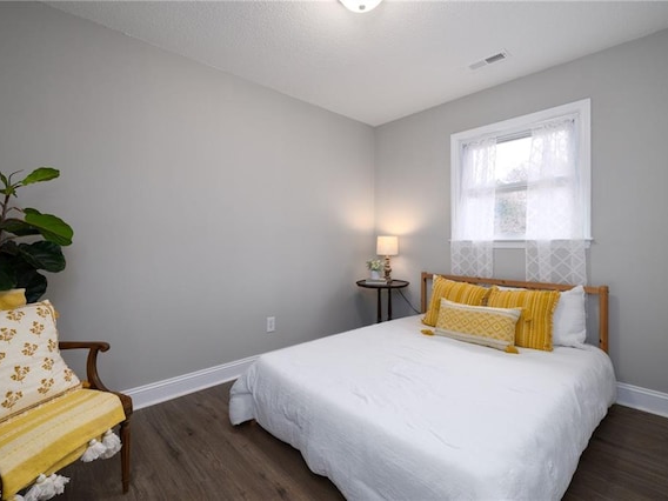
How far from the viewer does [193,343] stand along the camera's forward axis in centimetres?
258

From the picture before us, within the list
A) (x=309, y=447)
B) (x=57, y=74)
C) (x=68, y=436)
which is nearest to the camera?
(x=68, y=436)

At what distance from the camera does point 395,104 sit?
10.9 ft

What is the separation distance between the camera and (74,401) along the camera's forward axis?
57.1 inches

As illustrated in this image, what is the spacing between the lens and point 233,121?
2761 mm

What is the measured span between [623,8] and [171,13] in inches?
110

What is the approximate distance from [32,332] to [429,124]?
356 cm

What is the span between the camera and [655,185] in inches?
87.6

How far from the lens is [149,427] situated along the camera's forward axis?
6.71ft

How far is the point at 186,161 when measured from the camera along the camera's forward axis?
2505 mm

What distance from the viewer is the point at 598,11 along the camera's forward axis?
202cm

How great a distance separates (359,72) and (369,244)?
6.35ft

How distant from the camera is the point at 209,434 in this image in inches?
77.4

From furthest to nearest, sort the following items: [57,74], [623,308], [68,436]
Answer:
1. [623,308]
2. [57,74]
3. [68,436]

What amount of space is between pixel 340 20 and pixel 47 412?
103 inches

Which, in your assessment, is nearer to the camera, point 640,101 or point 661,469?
point 661,469

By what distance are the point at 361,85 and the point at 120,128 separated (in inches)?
78.6

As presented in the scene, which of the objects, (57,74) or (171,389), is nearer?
(57,74)

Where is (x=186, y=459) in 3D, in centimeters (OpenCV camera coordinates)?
(-81, 114, 174)

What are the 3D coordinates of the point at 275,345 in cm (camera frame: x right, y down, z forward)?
(-57, 92, 310)

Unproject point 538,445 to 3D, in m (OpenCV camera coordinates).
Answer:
(0.77, 0.73, 1.23)

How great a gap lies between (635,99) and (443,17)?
1.49 meters

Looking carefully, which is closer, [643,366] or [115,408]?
[115,408]
